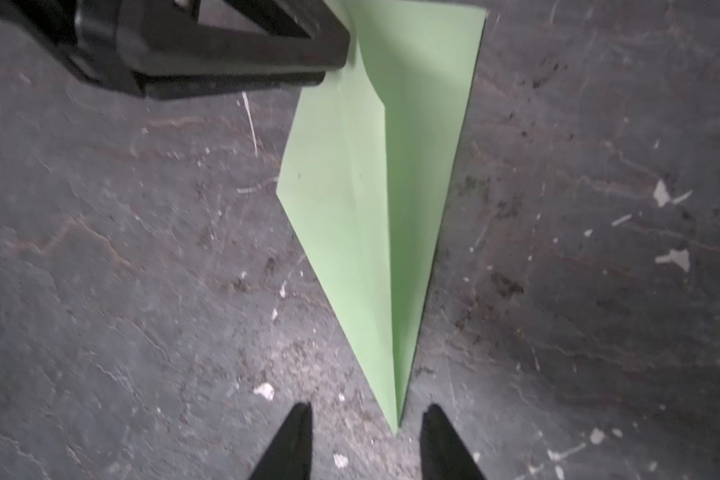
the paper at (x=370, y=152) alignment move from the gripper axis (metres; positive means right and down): 0.003, -0.042
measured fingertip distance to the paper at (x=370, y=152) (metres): 0.112
